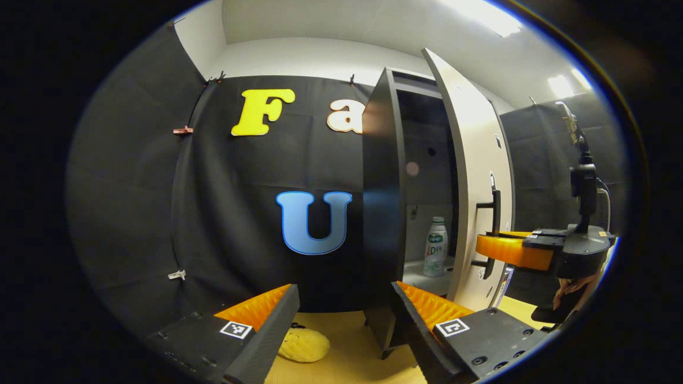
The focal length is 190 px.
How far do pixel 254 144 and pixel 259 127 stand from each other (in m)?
0.090

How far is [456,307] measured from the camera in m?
0.082

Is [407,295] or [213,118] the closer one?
[407,295]

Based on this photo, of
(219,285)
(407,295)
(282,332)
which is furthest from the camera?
(219,285)

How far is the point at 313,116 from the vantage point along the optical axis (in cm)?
76.3

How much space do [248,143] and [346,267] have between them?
70.4 centimetres

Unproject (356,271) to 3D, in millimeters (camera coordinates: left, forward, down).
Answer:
(-61, 712, 377)

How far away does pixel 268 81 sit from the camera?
0.721m

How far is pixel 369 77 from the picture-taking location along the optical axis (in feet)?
2.768

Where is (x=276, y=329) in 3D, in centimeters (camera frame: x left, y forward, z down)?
(4.0, 7.9, 9.5)

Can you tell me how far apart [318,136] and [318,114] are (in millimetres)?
127

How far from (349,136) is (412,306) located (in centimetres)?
75.6

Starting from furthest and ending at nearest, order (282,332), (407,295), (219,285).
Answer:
1. (219,285)
2. (407,295)
3. (282,332)

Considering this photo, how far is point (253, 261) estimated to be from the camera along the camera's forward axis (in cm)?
63.1

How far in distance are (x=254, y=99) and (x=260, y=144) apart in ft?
0.897

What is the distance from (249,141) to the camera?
2.206 ft

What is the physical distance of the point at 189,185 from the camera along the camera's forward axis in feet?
1.847

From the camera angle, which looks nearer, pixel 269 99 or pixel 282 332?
pixel 282 332

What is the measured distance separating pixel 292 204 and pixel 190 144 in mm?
528

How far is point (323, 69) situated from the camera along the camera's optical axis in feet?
2.714

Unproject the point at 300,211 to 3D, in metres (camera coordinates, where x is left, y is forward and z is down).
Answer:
(0.157, 0.700, 0.085)

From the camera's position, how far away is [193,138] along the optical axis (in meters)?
0.566

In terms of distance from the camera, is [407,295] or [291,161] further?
[291,161]
